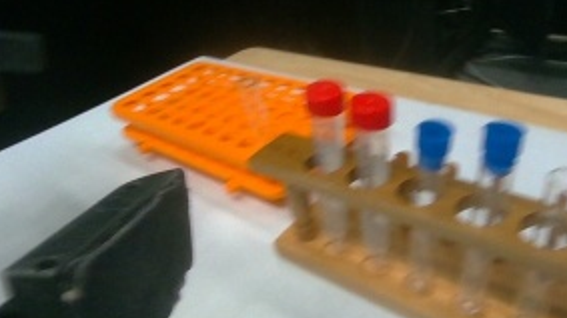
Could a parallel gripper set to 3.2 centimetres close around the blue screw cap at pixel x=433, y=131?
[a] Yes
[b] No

[a] Yes

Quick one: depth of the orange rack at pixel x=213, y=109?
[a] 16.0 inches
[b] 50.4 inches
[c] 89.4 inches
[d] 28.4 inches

[a] 16.0 inches

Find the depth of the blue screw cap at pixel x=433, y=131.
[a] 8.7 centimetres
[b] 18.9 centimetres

[b] 18.9 centimetres

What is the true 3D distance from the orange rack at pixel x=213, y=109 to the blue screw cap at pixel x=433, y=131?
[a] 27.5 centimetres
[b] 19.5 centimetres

[a] 27.5 centimetres

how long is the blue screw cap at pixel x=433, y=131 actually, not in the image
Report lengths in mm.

22 millimetres.

